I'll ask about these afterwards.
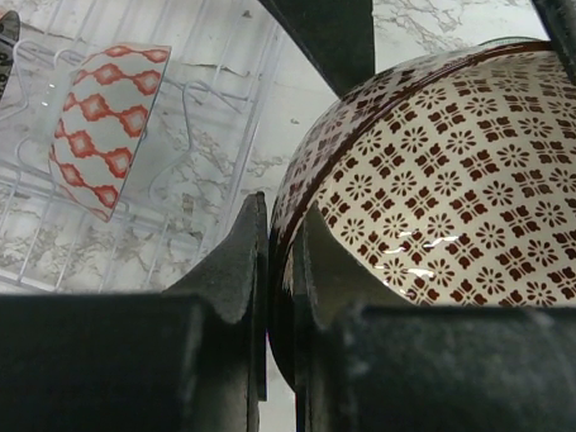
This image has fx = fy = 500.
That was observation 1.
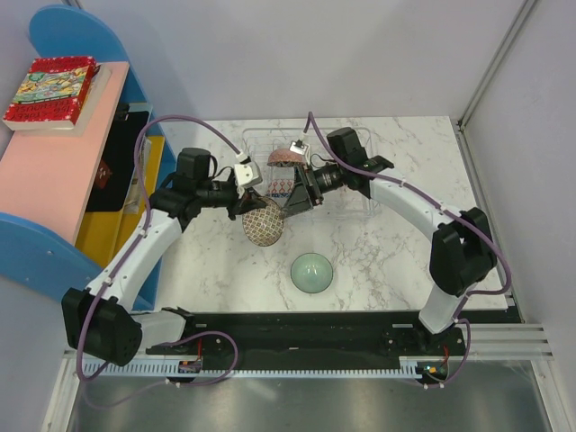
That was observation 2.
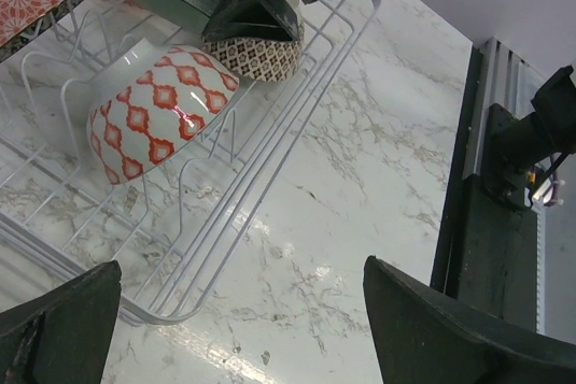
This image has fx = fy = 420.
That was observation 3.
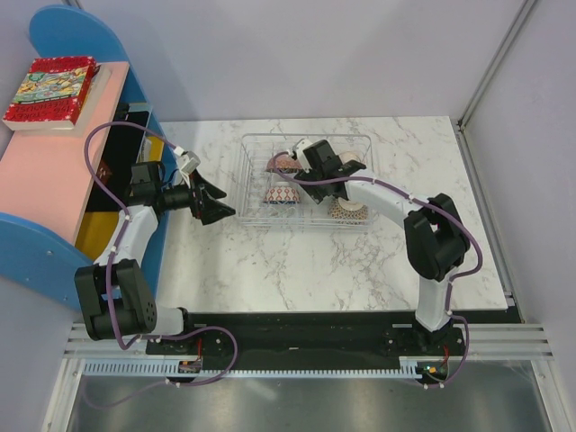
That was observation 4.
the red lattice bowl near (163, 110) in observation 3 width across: 2.4 in
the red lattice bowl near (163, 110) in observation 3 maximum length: 3.8 in
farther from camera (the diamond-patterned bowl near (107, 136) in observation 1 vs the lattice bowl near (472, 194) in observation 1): the diamond-patterned bowl
